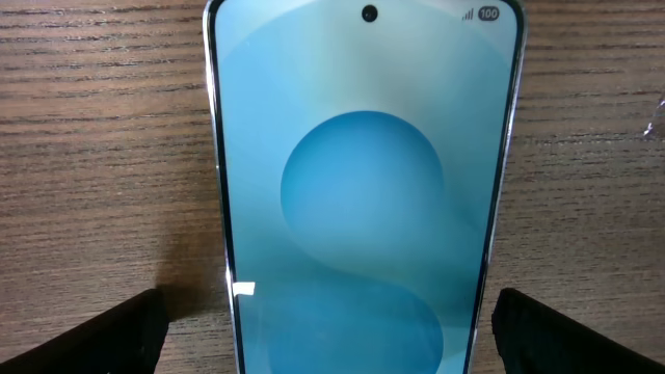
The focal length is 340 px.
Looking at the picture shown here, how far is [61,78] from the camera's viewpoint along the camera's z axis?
7.9 centimetres

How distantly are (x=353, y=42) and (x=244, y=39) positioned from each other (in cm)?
2.4

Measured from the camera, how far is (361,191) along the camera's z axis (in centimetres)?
8.4

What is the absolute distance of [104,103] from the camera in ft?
0.267

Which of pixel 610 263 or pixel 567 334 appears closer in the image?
pixel 567 334

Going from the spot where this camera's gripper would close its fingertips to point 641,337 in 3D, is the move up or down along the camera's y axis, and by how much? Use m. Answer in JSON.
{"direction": "down", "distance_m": 0.018}

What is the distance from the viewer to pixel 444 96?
0.258 ft

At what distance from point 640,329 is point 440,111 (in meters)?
0.111

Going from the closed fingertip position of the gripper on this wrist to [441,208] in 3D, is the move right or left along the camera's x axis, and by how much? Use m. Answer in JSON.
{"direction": "right", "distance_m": 0.029}

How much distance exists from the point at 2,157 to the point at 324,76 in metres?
0.083

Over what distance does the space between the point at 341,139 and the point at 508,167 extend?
49 millimetres

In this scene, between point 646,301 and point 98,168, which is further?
point 646,301

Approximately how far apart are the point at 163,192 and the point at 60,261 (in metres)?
0.036

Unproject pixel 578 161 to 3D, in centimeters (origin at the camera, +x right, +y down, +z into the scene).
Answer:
(7.0, -0.8, 9.5)

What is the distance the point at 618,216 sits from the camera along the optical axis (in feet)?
0.332

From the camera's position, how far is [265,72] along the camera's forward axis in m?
0.075

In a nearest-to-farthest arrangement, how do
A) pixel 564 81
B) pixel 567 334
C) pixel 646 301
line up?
pixel 567 334 < pixel 564 81 < pixel 646 301

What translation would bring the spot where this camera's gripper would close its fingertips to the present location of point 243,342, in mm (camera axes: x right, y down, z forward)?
(-25, 11, 2)

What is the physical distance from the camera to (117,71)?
0.079 meters

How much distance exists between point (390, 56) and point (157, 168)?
64mm

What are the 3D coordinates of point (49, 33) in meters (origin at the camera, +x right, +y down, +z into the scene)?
(-0.065, -0.035, 0.076)

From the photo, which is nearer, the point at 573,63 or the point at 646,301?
the point at 573,63

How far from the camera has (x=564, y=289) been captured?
10.8 cm

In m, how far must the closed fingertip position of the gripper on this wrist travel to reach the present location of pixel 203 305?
0.038

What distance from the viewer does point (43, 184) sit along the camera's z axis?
0.086 meters

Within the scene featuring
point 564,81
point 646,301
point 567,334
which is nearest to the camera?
point 567,334

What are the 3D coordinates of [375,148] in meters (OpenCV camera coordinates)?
(0.010, -0.010, 0.081)
